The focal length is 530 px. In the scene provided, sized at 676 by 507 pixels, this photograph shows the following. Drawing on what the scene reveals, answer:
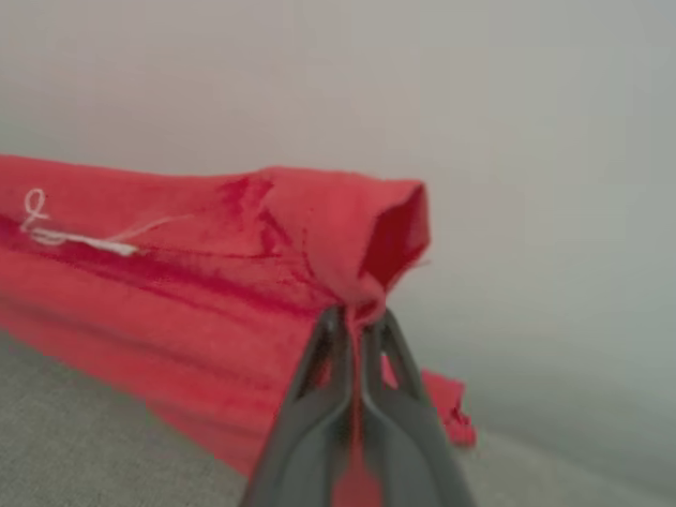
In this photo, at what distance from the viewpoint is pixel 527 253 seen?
312 mm

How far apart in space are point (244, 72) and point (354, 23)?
0.235ft

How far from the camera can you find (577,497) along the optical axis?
221 mm

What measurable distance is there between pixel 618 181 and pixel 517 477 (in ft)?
0.509

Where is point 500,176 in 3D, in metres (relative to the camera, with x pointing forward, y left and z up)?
(0.287, -0.088, 0.042)

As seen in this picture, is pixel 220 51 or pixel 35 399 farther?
pixel 220 51

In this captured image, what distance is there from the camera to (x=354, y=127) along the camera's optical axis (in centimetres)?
29.9

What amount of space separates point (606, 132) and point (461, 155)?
0.072 m

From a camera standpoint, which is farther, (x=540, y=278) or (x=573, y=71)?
(x=540, y=278)

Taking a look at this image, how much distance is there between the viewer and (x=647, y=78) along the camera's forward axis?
233 mm

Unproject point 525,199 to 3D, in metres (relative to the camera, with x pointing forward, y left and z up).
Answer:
(0.291, -0.104, 0.030)

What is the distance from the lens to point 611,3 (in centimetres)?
22.1

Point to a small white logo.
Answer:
(106, 247)

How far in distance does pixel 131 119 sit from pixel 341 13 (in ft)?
0.543

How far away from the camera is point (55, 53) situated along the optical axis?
34.2 centimetres

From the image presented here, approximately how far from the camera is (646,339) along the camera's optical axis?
0.319m

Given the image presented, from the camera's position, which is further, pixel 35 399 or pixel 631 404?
pixel 631 404

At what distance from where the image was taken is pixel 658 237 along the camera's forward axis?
27.6 cm
